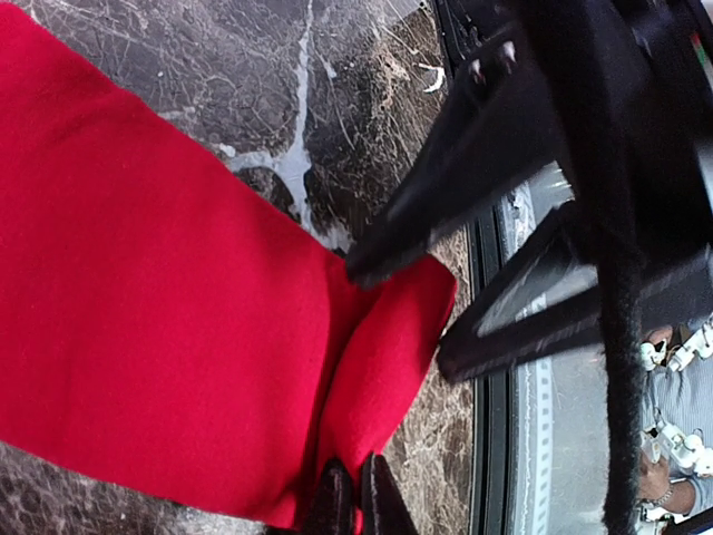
From the camera's point of view, how much farther is point 345,25 than point 364,260?
A. 7.5 cm
B. 5.1 cm
Answer:
A
What is the depth value of point 153,346?
A. 7.1 cm
B. 4.7 cm
Answer:
A
i need the depth for point 179,465
A. 32.8 cm
B. 6.9 cm
C. 15.0 cm
Answer:
B
Need the farther of point 494,182 and point 264,371 from the camera.
A. point 494,182
B. point 264,371
Answer:
B
I'm checking: point 383,417 further than 4 cm from the camera?
A. No
B. Yes
Answer:
B
